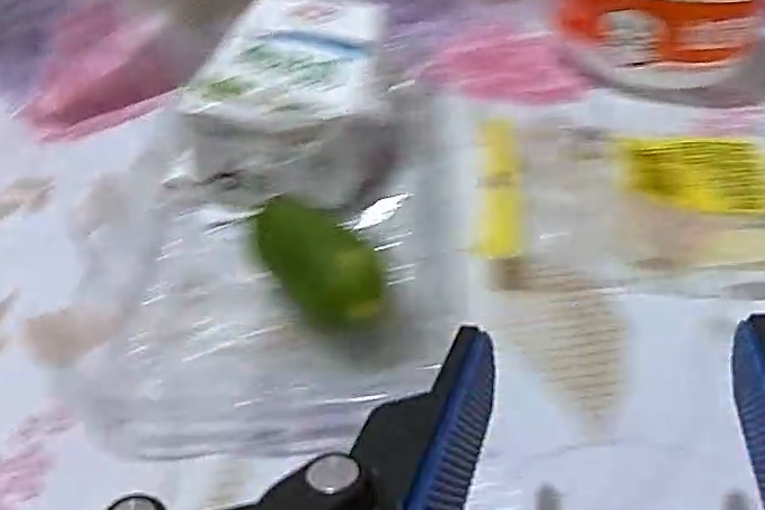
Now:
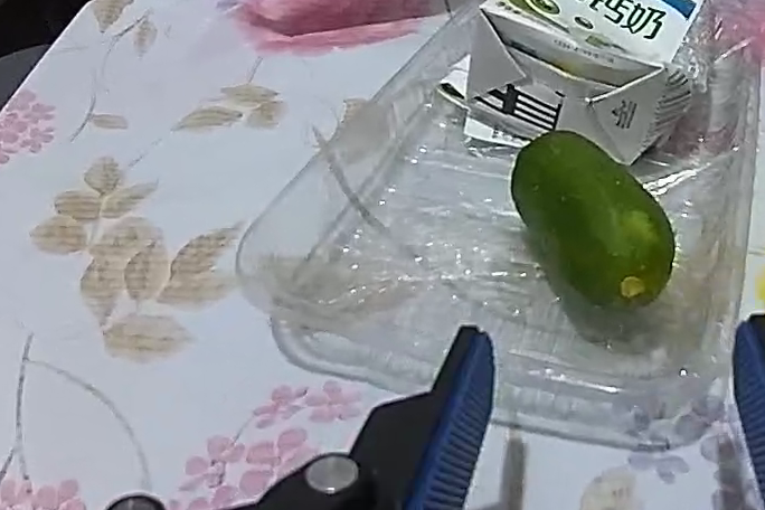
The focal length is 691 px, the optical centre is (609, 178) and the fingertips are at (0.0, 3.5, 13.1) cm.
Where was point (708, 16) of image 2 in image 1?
[372, 53]
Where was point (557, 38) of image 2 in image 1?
[250, 116]
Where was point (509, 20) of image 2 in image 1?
[205, 114]
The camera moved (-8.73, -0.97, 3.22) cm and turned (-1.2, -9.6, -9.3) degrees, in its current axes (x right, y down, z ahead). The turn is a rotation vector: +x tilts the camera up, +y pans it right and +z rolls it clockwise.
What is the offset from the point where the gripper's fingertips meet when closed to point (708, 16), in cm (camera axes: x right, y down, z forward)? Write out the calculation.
In image 1: (372, 53)
Lens distortion: too large to triangulate
Depth ≈ 27.9 cm
Right of the camera ≈ 4.1 cm
Down from the camera ≈ -6.7 cm
From the fingertips = (right, down, depth) − fingertips = (4.1, -6.7, 27.9) − (0.0, 3.5, 13.1) = (4.1, -10.2, 14.8) cm
Would closing now pinch that exact spot? no
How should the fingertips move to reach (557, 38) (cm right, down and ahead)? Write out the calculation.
In image 1: (250, 116)
Lens distortion: too large to triangulate
Depth ≈ 21.9 cm
Right of the camera = (x − centre x) × depth ÷ focal length = (557 − 609) × 21.9 ÷ 691 = -1.6 cm
Down from the camera = (y − centre y) × depth ÷ focal length = (38 − 178) × 21.9 ÷ 691 = -4.4 cm
From the fingertips = (right, down, depth) − fingertips = (-1.6, -4.4, 21.9) − (0.0, 3.5, 13.1) = (-1.6, -7.9, 8.8) cm
Would closing now pinch that exact spot? no
